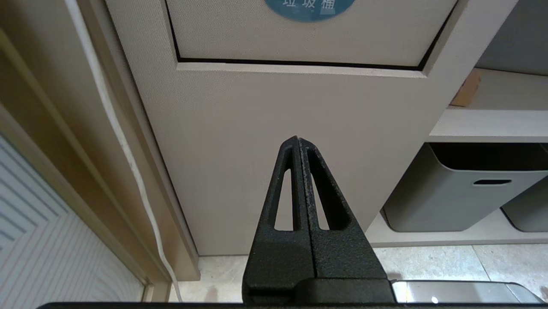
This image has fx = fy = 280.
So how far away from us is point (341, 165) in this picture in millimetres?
457 millimetres, roughly.
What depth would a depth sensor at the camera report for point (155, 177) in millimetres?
The depth is 415 millimetres.
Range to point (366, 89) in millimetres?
Somewhere near 353 millimetres.
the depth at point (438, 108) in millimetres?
It's roughly 365 millimetres from the lens.
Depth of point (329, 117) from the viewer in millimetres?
389 millimetres or so.
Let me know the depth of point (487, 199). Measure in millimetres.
620 millimetres, roughly.
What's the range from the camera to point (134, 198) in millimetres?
About 435 millimetres from the camera.
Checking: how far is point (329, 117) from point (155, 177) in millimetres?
Around 271 millimetres, point to point.
